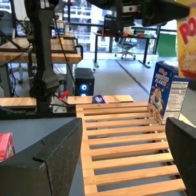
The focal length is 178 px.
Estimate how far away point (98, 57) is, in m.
4.845
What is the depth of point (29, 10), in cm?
52.1
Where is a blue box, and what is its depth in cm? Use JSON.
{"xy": [167, 98], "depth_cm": 35.9}
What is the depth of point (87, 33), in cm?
447.9
